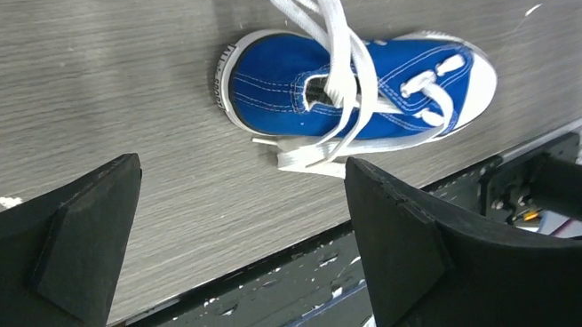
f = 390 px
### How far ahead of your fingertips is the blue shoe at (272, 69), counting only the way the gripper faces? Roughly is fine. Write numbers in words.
seven centimetres

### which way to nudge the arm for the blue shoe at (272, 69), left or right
right

